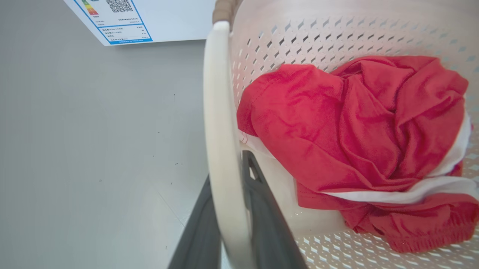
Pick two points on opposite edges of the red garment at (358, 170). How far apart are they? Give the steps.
True size ≈ 18.0 cm
Edge pixels: (348, 62), (364, 232)
Apparent size = √((364 − 348)² + (232 − 62)²) = 171 px
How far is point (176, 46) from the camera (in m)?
0.241
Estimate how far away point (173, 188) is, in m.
0.211
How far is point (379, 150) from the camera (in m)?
0.173
